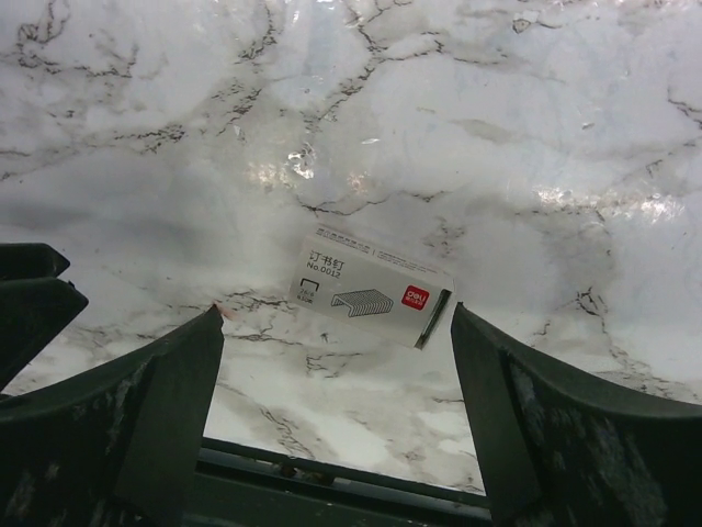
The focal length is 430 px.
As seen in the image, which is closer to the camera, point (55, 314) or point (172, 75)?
point (55, 314)

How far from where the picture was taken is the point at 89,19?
0.497ft

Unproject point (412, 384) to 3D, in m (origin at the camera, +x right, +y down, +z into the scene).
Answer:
(0.027, 0.055, 0.199)

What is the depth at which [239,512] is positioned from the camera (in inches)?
10.82

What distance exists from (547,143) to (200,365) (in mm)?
132

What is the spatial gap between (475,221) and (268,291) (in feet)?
0.305

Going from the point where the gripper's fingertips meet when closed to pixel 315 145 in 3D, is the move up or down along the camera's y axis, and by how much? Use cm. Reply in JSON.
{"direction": "up", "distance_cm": 6.3}

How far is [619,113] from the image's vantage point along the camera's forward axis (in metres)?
0.134

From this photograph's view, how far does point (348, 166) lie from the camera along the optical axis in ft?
0.519

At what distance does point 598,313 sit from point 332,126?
0.123m

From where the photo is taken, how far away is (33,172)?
18.6 cm

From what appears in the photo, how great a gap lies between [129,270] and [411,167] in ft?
0.456

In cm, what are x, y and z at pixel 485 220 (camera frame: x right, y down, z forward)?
(4.8, -1.7, 15.8)

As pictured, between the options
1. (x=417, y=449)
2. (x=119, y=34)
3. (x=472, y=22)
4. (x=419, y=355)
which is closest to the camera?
(x=472, y=22)

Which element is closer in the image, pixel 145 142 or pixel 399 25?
pixel 399 25

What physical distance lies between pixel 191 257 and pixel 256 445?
0.117m

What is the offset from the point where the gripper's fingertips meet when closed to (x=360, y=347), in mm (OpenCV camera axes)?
(9, 17, 46)

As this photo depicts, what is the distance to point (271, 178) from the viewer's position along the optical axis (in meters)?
0.166

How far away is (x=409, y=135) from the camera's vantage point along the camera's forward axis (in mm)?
149

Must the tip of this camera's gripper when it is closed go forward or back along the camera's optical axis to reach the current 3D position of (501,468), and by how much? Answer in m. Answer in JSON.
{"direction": "back", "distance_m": 0.046}

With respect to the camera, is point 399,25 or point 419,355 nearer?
point 399,25

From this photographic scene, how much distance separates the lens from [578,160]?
142 mm

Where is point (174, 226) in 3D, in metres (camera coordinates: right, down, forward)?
(-0.077, -0.017, 0.185)

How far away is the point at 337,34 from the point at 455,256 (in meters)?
0.088

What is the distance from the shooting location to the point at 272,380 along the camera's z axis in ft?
0.706

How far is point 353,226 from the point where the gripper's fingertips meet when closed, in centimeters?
4.0

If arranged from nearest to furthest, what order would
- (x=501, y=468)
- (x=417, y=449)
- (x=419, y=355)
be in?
(x=501, y=468), (x=419, y=355), (x=417, y=449)
